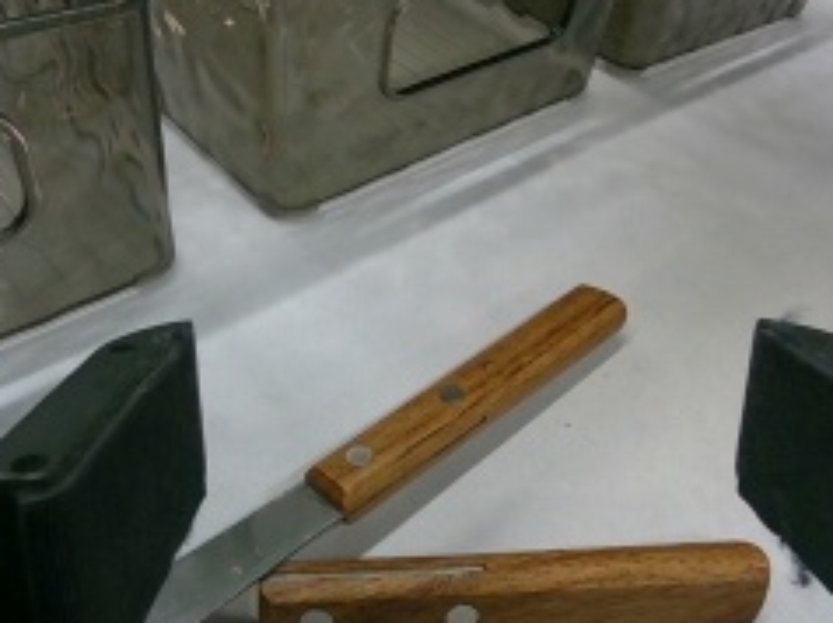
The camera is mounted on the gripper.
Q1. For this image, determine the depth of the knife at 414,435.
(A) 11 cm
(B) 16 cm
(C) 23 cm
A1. (B) 16 cm

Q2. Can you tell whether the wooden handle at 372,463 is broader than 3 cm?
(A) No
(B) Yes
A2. (A) No

